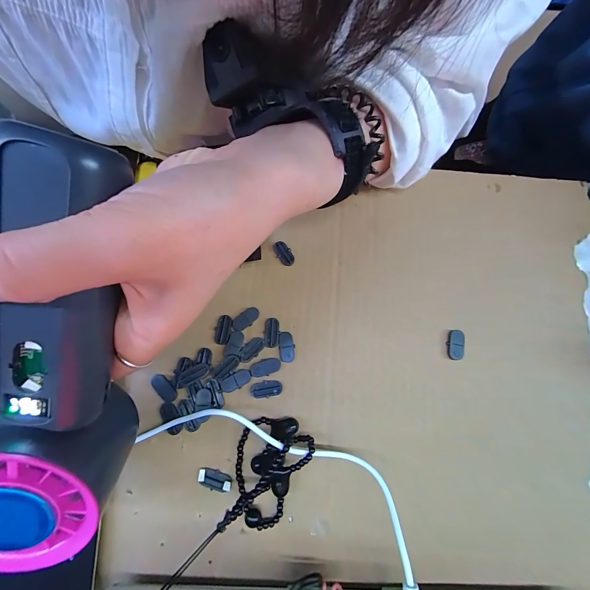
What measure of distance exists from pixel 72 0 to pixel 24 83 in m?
0.077

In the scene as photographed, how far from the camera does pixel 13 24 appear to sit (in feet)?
0.523

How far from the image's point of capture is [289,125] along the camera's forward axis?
144 millimetres

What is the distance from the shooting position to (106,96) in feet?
0.570

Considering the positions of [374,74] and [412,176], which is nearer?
[374,74]

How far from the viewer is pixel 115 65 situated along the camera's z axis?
161 millimetres

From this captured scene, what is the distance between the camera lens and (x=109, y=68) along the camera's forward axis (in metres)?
0.163

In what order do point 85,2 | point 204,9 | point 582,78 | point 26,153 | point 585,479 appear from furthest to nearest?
point 582,78
point 585,479
point 85,2
point 204,9
point 26,153

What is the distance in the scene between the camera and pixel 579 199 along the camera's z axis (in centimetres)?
22.3

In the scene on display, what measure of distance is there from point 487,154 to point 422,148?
0.307 m

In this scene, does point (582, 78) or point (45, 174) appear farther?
point (582, 78)

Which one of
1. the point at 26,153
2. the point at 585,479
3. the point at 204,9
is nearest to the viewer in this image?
the point at 26,153

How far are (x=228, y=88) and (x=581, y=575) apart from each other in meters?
0.340

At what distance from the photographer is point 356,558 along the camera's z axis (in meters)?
0.162

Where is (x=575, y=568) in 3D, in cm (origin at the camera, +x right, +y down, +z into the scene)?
(17.1, 16.7, 17.5)

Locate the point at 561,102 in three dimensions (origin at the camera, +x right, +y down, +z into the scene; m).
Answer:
(0.250, -0.180, 0.270)

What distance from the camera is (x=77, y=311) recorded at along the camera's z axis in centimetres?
9.6

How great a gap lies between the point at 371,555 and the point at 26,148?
235 mm

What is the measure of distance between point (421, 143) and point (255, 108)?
10.4cm

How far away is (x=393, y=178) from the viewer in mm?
191

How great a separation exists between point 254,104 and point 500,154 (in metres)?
0.374

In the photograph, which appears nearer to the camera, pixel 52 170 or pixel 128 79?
pixel 52 170

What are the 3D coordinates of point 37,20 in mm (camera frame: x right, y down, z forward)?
(-138, -148, 155)
